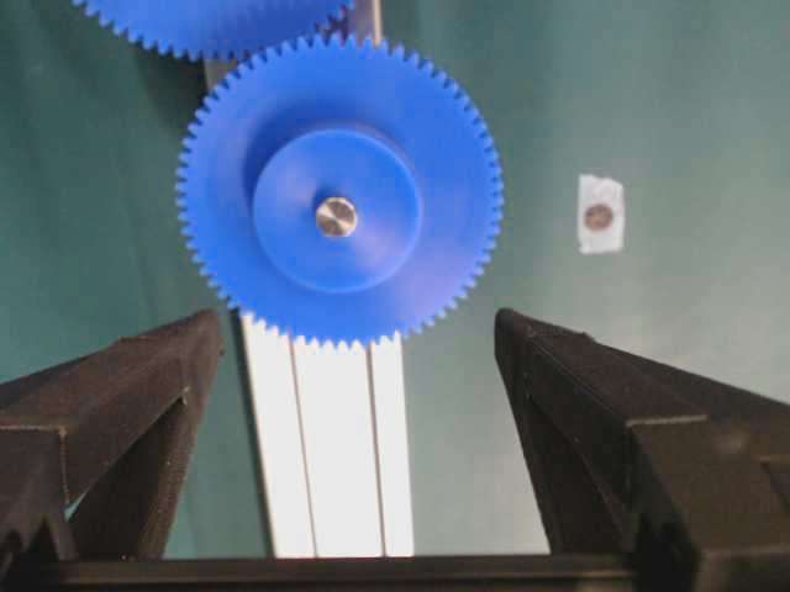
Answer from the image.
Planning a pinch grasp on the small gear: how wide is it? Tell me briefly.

The width across the small gear works out to 4.0 inches.

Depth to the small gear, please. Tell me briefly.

The camera sees the small gear at a depth of 9.1 inches.

